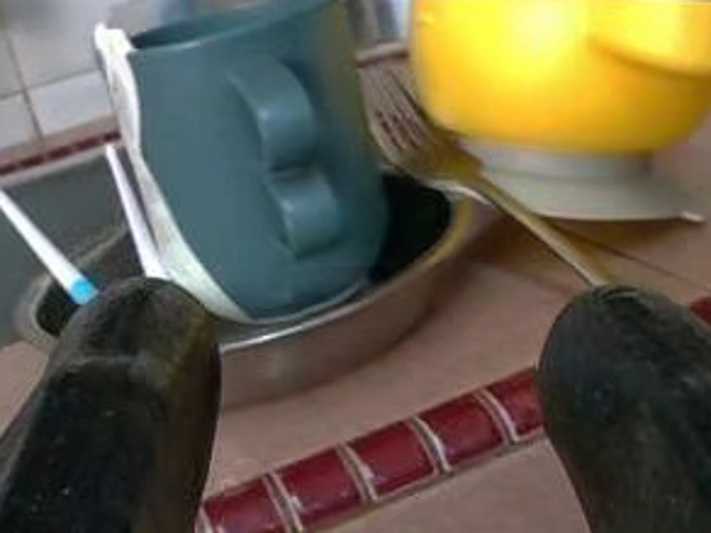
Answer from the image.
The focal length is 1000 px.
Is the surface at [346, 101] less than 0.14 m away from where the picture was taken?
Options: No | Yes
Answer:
No
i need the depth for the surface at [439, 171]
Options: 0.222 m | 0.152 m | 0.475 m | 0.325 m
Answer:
0.325 m
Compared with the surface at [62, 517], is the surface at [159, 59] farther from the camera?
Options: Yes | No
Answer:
Yes
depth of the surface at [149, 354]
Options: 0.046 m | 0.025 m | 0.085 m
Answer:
0.085 m
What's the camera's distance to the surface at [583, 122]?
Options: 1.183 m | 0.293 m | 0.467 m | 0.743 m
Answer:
0.293 m
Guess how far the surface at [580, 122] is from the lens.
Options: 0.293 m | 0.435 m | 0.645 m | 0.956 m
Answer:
0.293 m
